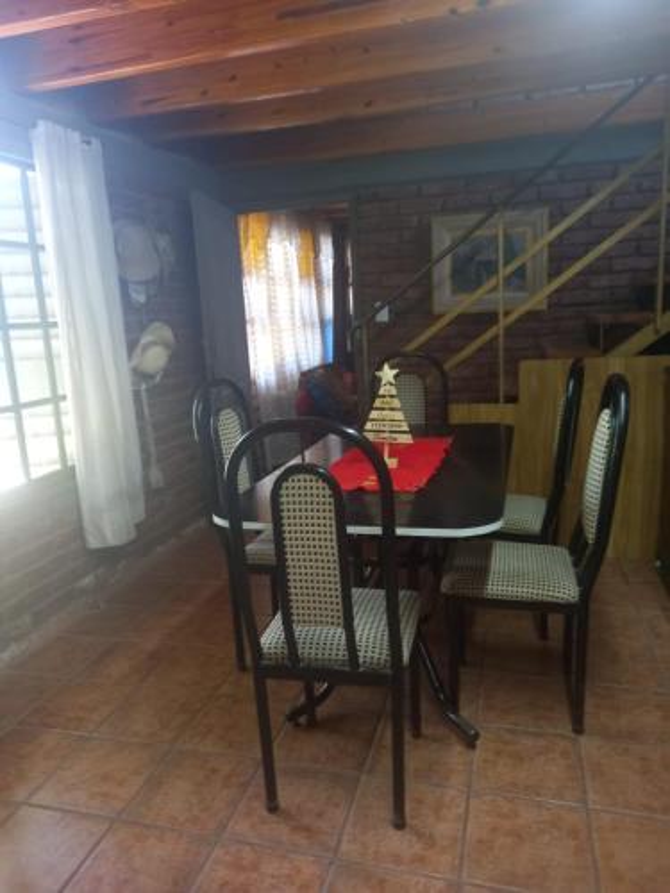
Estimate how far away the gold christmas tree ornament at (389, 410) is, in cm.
206.6
